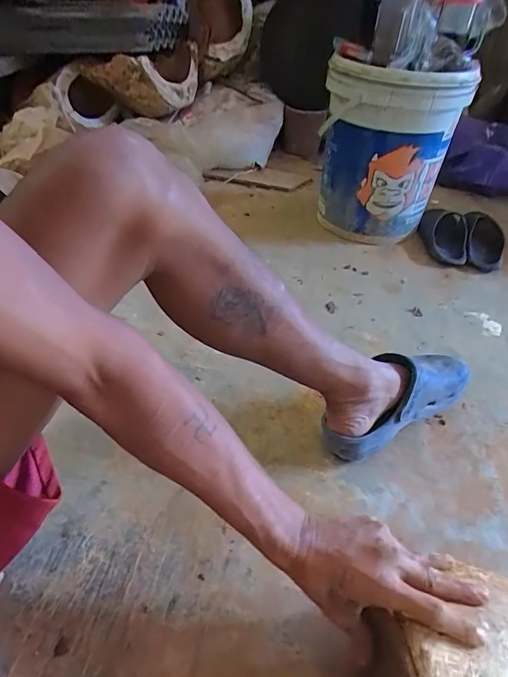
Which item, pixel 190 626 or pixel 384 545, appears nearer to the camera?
pixel 384 545

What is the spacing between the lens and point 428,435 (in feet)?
2.050

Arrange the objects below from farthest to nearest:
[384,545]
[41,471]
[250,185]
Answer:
[250,185] → [41,471] → [384,545]

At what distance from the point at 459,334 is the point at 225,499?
0.610m

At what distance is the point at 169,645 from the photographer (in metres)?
0.431

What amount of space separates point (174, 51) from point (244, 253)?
1.229m

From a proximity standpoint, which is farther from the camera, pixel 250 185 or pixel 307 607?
pixel 250 185

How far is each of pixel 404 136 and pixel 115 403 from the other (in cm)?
77.2

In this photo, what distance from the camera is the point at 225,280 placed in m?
0.420

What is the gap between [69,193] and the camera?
1.116ft

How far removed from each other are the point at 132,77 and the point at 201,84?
319 mm

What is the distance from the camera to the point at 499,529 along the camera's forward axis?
20.98 inches

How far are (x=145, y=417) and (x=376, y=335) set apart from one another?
54.0 centimetres

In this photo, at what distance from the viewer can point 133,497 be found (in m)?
0.544

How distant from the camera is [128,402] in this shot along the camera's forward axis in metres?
0.336

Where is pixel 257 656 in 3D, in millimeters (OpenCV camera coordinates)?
(4, 324, 430)

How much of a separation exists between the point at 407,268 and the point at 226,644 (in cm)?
77.8

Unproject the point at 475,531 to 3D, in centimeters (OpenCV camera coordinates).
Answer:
(27.8, 24.2, 52.9)

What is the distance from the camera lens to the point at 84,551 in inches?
19.49

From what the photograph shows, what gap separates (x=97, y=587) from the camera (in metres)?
0.467

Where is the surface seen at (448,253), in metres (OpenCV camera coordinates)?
(0.438, -0.191, 0.949)

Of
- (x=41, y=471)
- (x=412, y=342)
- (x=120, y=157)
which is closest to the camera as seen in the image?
(x=120, y=157)

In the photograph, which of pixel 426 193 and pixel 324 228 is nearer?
pixel 426 193
